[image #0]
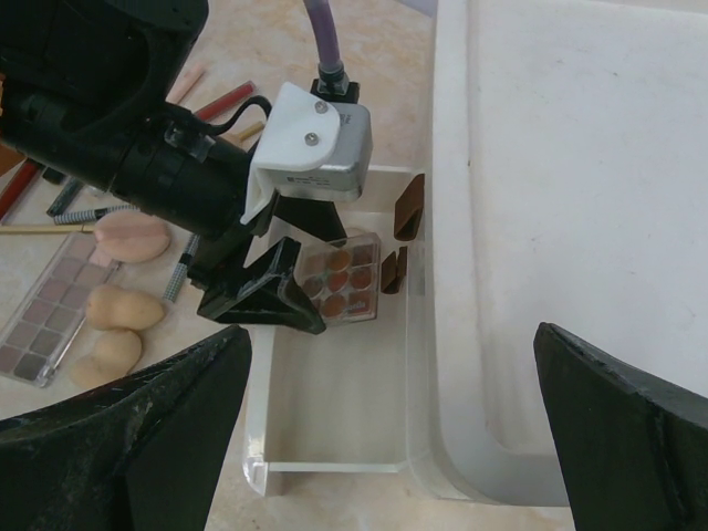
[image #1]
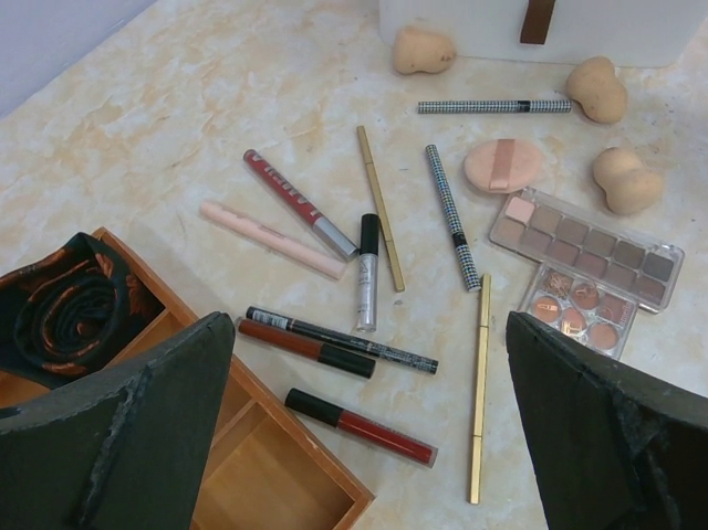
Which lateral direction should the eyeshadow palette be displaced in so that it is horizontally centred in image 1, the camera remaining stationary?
Left.

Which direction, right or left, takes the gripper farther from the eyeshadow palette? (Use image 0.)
Right.

